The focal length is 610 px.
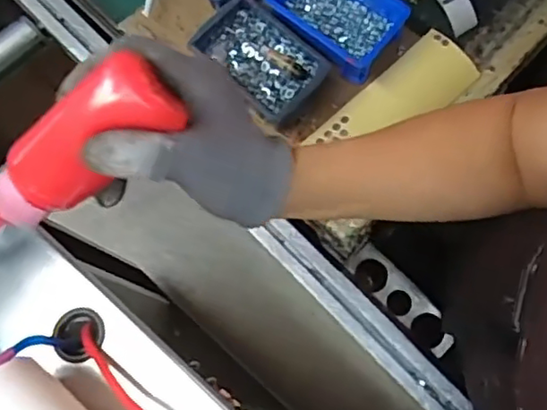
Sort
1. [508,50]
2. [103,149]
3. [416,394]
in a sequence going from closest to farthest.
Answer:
[103,149] < [416,394] < [508,50]

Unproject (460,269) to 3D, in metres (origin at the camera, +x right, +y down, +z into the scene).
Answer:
(0.218, 0.074, 0.695)

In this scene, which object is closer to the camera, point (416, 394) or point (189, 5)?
point (416, 394)

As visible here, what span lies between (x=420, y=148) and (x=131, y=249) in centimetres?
38.2

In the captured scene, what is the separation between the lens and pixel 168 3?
2.443 feet

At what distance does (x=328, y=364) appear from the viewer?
26.02 inches

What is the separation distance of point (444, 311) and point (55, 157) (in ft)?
1.717

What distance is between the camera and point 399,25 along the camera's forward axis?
2.238 ft

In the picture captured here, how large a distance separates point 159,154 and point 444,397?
1.549 ft

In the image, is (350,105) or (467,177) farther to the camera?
(350,105)

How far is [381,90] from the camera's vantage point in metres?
0.690

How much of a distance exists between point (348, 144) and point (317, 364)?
0.351m

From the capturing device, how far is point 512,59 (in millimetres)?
707

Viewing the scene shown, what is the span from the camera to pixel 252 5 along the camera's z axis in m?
0.694

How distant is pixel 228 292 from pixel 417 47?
0.357 metres

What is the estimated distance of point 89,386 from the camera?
350mm

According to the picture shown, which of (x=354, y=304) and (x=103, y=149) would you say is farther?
(x=354, y=304)

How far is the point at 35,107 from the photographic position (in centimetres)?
117.4

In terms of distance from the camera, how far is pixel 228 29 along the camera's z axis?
696mm

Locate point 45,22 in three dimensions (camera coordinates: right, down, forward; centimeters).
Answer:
(-29.2, -23.5, 79.1)

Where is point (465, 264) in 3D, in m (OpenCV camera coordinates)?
(0.223, 0.069, 0.694)

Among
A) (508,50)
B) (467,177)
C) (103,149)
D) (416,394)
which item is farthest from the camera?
(508,50)

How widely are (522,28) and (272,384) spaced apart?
0.519 m
